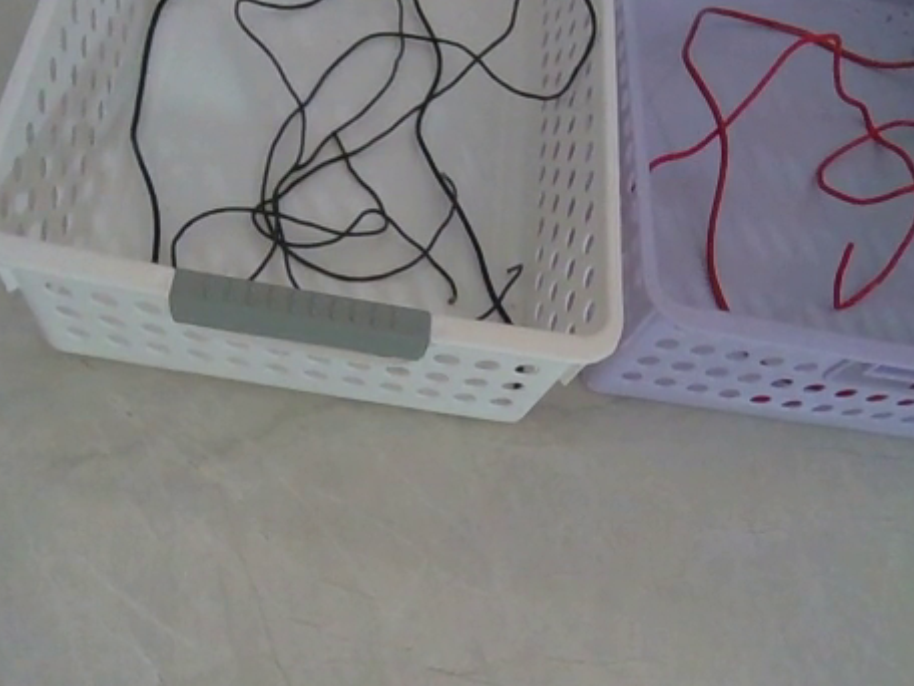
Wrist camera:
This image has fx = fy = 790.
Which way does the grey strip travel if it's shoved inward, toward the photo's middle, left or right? right
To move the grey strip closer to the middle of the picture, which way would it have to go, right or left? right
